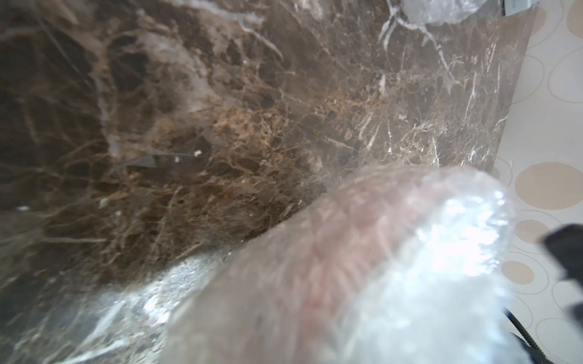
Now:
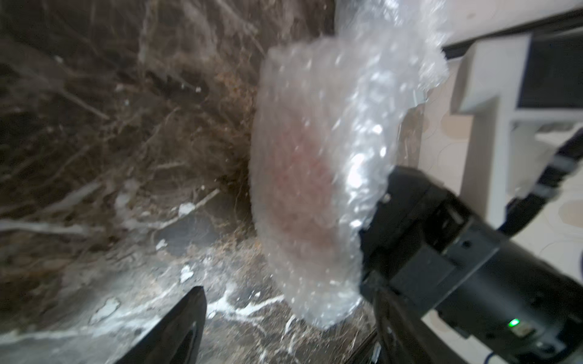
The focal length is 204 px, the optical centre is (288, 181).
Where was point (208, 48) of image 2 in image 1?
[196, 89]
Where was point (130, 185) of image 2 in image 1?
[154, 288]
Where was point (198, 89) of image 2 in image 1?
[197, 153]
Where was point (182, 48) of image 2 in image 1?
[162, 111]
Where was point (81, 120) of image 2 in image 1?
[78, 256]
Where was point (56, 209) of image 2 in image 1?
[92, 338]
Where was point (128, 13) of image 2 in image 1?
[75, 103]
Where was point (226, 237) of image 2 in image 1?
hidden
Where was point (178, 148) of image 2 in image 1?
[192, 230]
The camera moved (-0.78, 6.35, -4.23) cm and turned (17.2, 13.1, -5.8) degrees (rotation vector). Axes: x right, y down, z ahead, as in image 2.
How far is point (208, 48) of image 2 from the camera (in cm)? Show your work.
In image 1: (196, 89)
Lens distortion: small, but non-square pixels can throw off triangulation
Depth ≈ 13.0 cm
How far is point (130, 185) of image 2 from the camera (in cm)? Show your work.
In image 1: (154, 288)
Lens distortion: small, but non-square pixels can throw off triangulation
Depth ≈ 10.6 cm
